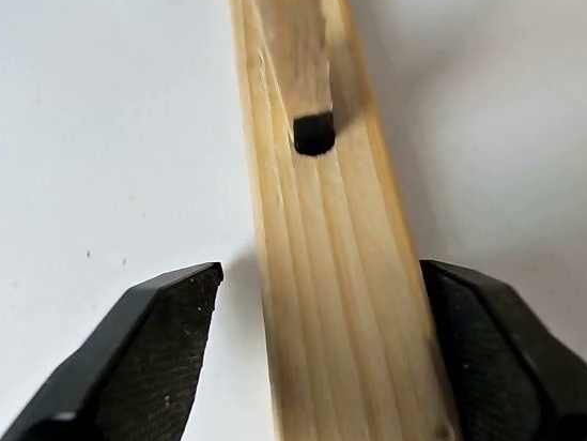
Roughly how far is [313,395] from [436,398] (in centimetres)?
2.7

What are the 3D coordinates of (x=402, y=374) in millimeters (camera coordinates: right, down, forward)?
(25, 35, 70)

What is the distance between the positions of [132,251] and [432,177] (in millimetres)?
110

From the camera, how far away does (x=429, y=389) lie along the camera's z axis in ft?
0.22

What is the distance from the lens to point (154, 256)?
0.380ft

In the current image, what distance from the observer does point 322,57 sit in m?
0.07

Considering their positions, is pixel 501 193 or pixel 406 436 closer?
pixel 406 436

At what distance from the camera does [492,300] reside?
6.2 centimetres

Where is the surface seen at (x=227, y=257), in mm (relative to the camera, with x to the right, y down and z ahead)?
(-23, 13, 112)

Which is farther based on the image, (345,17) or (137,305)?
(345,17)

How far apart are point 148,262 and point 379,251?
0.265ft

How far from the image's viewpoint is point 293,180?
0.09 meters

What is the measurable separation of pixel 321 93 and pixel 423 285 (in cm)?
5.3

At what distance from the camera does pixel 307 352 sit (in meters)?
0.07

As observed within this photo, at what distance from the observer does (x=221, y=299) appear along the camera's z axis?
0.346 ft

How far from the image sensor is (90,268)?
0.12 m

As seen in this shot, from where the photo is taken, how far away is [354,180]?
0.09 m

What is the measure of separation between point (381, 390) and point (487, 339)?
25 mm

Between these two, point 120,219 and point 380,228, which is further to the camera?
point 120,219

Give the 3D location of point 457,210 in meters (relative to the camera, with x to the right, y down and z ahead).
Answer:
(0.056, -0.003, 0.109)
